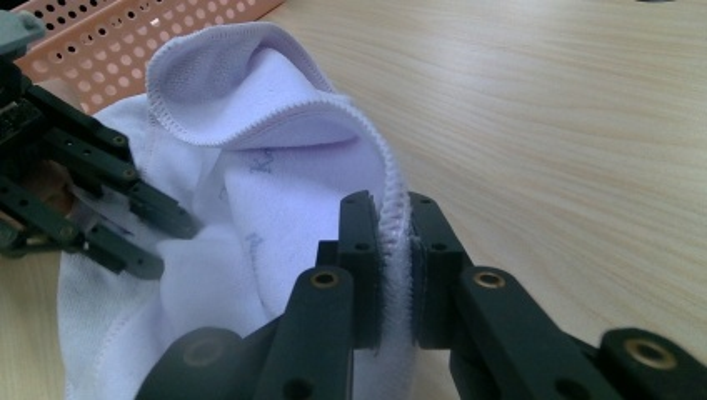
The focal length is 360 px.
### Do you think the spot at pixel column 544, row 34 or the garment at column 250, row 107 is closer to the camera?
the garment at column 250, row 107

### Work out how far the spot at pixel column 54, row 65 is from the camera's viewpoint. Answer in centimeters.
32.1 cm

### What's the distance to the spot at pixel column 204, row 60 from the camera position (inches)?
6.6 in

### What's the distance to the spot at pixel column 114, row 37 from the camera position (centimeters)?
34.2 cm

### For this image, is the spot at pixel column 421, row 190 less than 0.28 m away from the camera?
yes

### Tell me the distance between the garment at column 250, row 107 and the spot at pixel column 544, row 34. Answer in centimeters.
23.3 cm

